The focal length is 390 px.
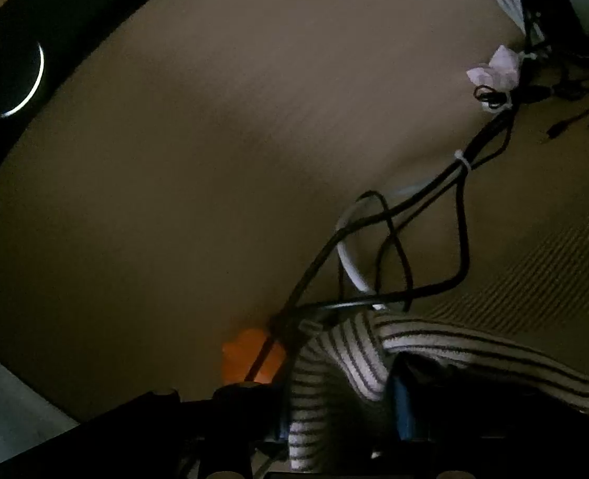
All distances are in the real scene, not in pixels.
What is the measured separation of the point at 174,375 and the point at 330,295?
145mm

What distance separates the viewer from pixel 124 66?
245 millimetres

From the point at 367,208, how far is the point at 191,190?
0.14 meters

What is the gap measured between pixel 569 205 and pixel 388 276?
0.16 m

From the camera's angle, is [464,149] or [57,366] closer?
[57,366]

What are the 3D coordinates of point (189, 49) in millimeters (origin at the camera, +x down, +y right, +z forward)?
(-140, -80, 259)

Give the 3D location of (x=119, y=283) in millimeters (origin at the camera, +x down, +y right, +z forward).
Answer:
(30, -132, 273)

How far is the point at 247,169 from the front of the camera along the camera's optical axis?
0.29 metres

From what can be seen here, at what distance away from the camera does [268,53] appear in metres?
0.28

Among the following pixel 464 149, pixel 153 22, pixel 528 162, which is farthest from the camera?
pixel 464 149

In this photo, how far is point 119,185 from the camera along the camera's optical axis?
0.26 m

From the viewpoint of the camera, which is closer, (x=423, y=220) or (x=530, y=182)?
(x=530, y=182)

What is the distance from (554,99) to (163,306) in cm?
40.4

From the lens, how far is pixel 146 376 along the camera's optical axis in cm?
29.0

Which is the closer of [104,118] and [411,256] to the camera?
[104,118]

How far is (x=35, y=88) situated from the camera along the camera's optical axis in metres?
0.21

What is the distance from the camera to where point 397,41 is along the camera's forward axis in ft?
1.01

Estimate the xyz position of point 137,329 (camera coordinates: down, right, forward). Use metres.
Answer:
(0.066, -0.123, 0.282)

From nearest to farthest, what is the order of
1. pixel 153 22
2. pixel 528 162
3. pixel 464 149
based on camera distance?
pixel 153 22
pixel 528 162
pixel 464 149

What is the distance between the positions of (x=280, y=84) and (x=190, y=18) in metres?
0.09

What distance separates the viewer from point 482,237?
268 mm

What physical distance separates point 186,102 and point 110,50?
0.241 ft

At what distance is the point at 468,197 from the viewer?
1.008 ft
